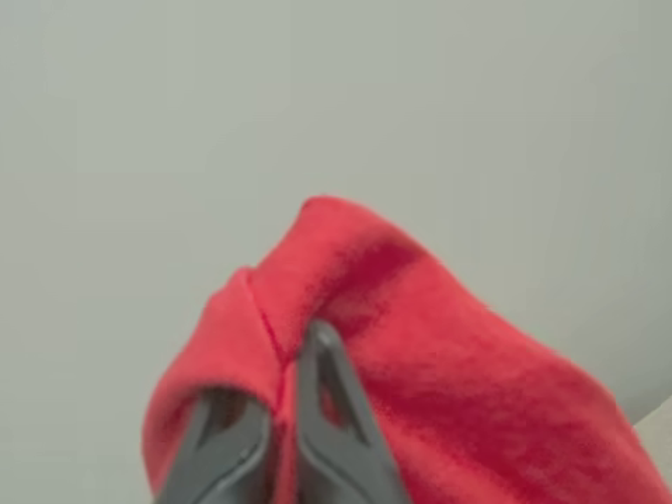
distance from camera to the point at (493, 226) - 25.0in.
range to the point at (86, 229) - 17.3in.
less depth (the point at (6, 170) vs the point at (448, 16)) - The point at (6, 170).
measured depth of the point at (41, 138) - 16.4in.
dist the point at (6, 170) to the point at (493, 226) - 16.2in.
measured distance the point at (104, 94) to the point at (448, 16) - 10.9in.
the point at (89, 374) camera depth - 18.0in.
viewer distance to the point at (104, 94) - 17.0in.
